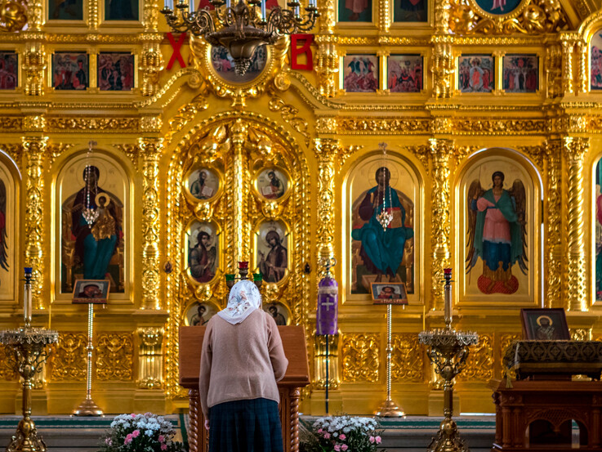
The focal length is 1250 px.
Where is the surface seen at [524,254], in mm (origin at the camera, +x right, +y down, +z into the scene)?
(2678, 344, 15103)

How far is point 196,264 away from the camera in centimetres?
1511

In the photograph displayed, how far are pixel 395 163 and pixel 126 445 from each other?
24.7 feet

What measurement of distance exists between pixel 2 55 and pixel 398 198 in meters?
5.05

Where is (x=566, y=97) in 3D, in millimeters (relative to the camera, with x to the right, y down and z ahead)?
(3127, -1511, 14941)

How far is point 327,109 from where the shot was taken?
15.0 meters

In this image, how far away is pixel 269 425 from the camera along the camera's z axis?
7.70m

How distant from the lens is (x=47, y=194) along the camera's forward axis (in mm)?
14853

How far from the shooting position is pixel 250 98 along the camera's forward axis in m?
15.0

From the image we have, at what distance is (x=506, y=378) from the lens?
12164 mm

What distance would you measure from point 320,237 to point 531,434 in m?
3.68

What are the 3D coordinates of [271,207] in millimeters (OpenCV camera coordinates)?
(-357, -227, 15143)

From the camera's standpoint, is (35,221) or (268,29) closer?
(268,29)

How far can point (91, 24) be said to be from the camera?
14.9m

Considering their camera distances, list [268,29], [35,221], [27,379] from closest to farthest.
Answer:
1. [268,29]
2. [27,379]
3. [35,221]

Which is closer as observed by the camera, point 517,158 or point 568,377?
point 568,377

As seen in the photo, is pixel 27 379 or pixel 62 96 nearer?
pixel 27 379

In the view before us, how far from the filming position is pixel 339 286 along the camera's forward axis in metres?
14.9

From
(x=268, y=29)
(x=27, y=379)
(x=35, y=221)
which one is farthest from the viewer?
(x=35, y=221)

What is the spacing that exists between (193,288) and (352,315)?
1937mm

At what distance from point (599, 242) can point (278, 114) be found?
410 cm

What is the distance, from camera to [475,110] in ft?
49.6

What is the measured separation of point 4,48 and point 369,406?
20.0ft
